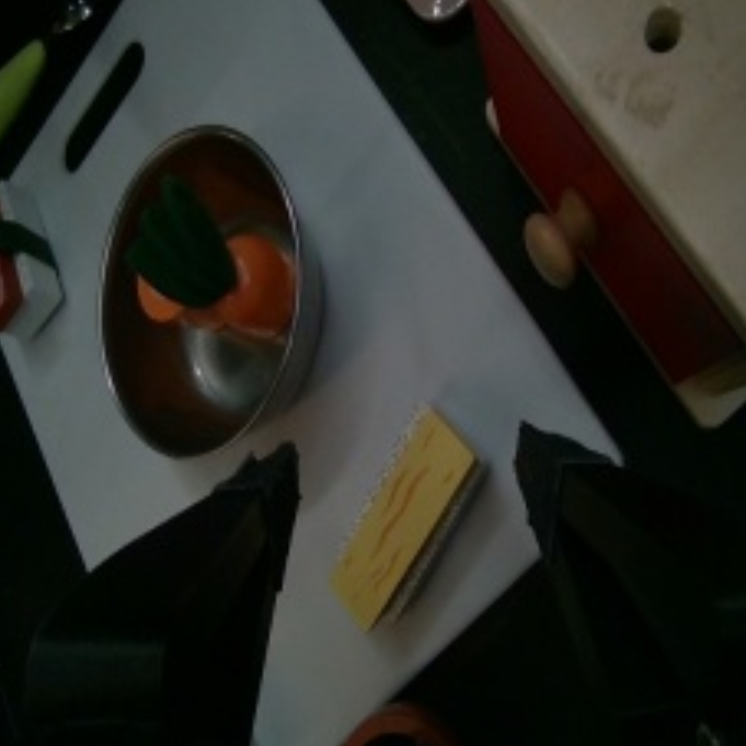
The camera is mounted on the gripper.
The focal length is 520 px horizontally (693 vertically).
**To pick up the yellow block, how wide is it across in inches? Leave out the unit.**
1.2

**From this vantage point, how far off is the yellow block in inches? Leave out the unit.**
8.6

